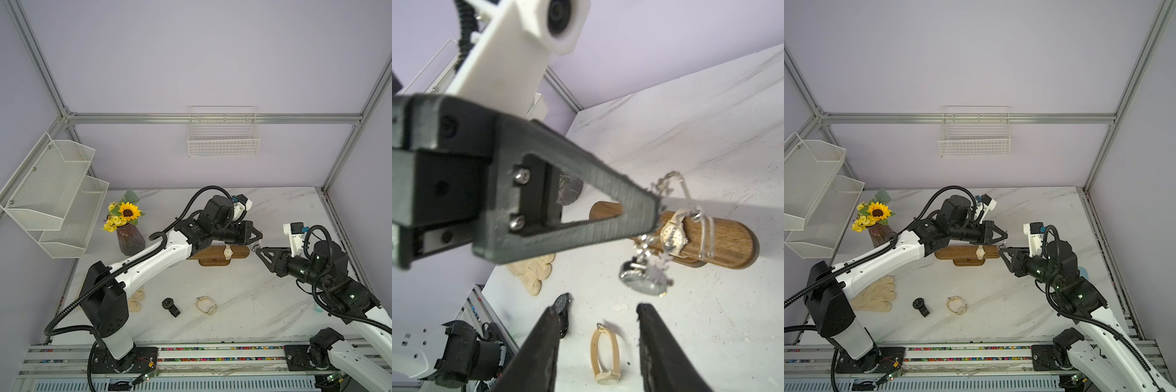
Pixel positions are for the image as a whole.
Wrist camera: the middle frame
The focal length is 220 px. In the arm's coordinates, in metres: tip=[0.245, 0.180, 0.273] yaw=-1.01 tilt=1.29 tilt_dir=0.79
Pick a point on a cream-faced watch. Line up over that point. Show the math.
Cream-faced watch: pixel (673, 233)
Going straight down, the gripper lands at: (738, 376)
Gap right in the image ≈ -0.005 m
Gap up in the image ≈ 0.126 m
Image right, in the arm's axes = (cos(yaw), sin(yaw)) = (cos(-1.01), sin(-1.01)) = (0.532, -0.847)
Image up, in the arm's axes = (-sin(yaw), cos(yaw)) = (0.847, 0.532)
Move = gap right × image right + gap up × image up = -0.005 × (0.532, -0.847) + 0.126 × (0.847, 0.532) = (0.104, 0.071) m
Goal = tip + move = (0.245, 0.180) + (0.104, 0.071) = (0.349, 0.251) m
Length of the move = √(0.104² + 0.071²) = 0.126 m
Lined up to begin with (within 0.02 m)? 0.126 ≥ 0.02, so no
